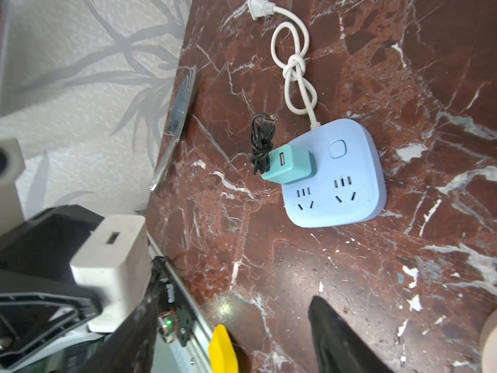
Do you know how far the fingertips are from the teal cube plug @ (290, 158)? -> I estimate 0.14 metres.
